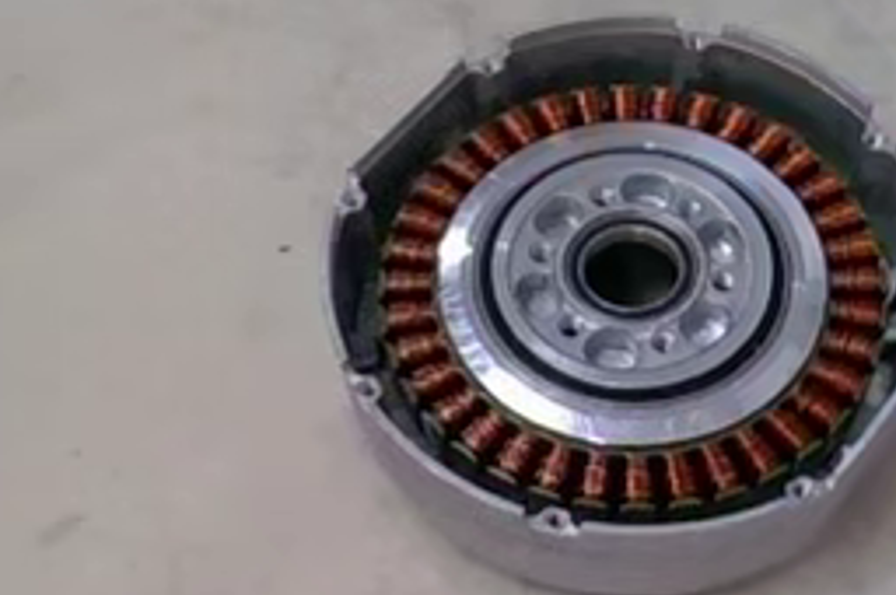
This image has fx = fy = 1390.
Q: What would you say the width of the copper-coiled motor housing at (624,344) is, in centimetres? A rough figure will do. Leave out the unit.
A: 8
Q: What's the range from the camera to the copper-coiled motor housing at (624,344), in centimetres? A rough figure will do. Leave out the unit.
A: 20
